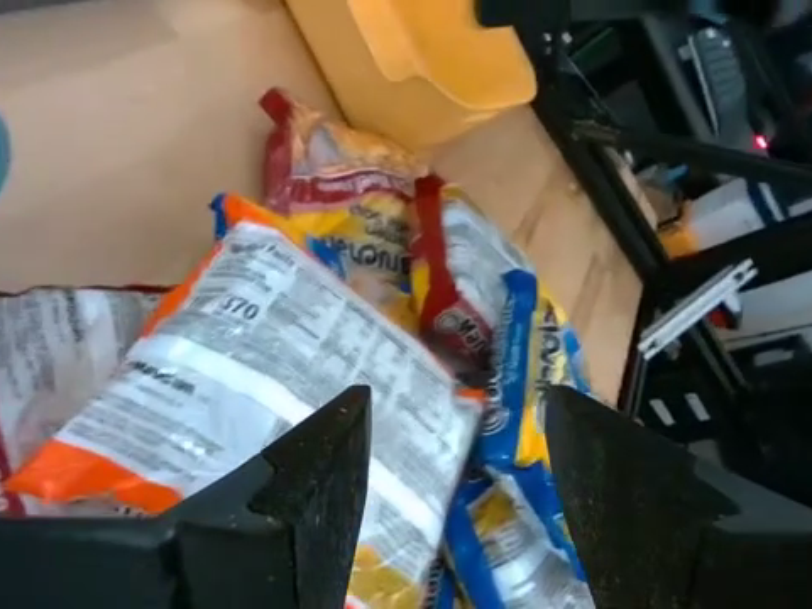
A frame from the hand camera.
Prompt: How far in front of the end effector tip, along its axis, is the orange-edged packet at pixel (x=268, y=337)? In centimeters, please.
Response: 6.2

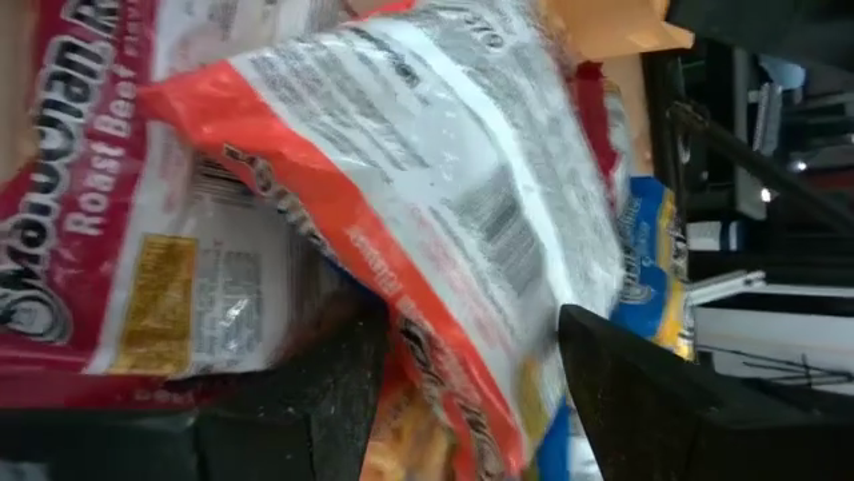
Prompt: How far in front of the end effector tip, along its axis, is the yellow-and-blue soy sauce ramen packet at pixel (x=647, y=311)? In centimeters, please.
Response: 4.4

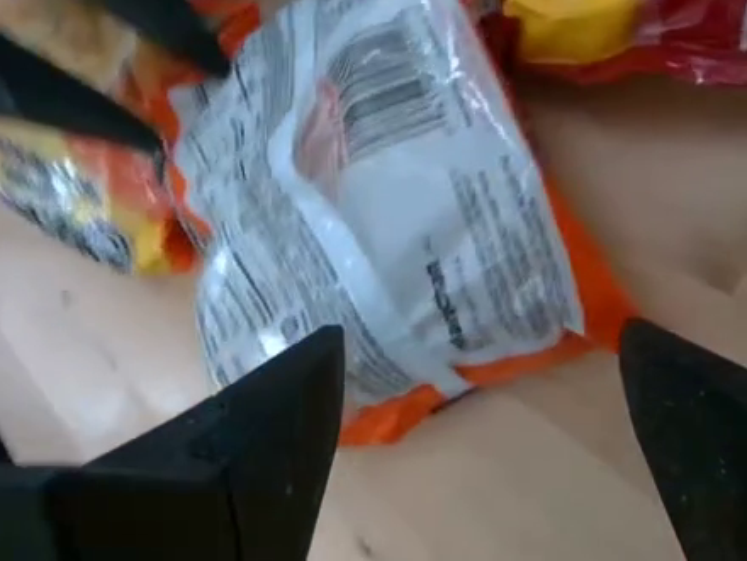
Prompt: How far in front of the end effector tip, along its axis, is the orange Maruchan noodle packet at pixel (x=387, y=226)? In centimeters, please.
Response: 1.8

